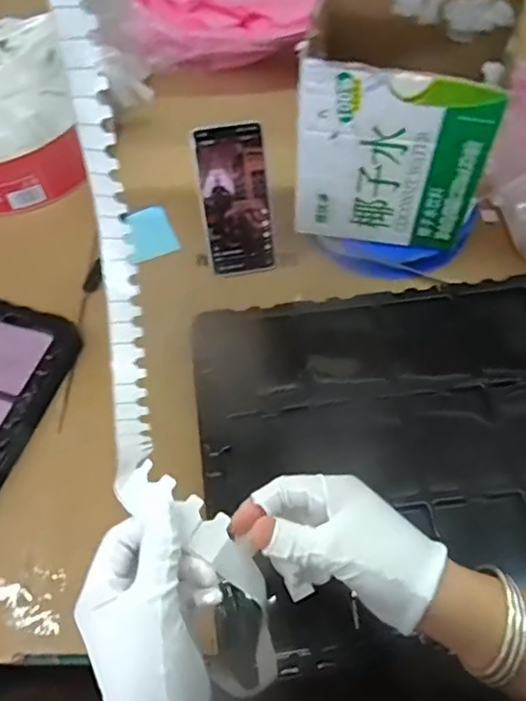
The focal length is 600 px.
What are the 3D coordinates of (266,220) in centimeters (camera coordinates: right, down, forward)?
(0.4, -14.7, 68.1)

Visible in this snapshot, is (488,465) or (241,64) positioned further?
(241,64)

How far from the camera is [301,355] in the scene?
1.946 ft

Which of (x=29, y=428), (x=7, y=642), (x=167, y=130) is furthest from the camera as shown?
(x=167, y=130)

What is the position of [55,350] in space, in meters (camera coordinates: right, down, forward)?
(-0.220, 0.001, 0.636)

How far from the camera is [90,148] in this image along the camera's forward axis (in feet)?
1.606

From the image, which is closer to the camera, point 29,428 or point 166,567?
point 166,567

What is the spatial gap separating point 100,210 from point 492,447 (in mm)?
404

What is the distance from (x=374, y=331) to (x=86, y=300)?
33.3cm

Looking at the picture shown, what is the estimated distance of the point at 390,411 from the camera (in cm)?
54.3

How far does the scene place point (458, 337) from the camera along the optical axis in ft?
1.947

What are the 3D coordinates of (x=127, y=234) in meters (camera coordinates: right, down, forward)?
(-0.122, -0.103, 0.540)

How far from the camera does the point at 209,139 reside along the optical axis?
62.9 centimetres

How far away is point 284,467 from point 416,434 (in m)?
0.124

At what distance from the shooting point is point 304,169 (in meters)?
0.615

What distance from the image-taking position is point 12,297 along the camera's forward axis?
67.1 centimetres

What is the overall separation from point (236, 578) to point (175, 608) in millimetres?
45

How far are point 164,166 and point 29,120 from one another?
0.167 metres

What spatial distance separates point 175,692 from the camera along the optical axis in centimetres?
30.5

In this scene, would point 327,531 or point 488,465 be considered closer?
point 327,531

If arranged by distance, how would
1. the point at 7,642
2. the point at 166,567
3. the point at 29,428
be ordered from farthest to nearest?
the point at 29,428
the point at 7,642
the point at 166,567

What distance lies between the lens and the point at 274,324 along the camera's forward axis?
0.600 meters

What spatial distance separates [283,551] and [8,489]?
13.38 inches
